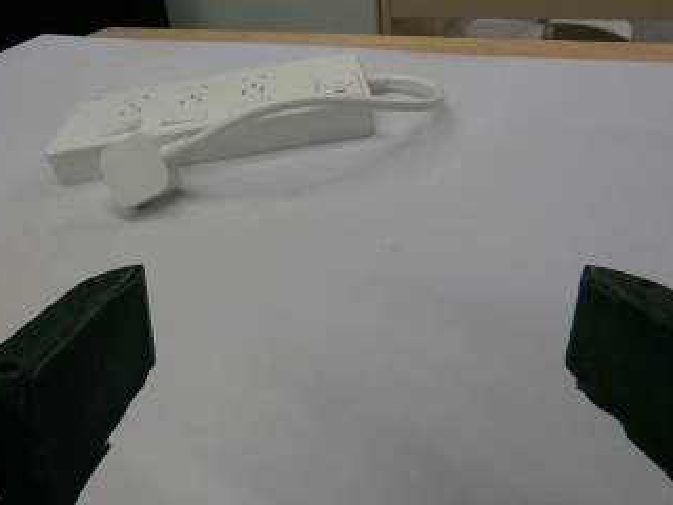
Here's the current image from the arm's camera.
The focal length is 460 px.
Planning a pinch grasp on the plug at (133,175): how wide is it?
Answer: 0.04m
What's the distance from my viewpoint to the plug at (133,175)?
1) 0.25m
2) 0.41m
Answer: 1)
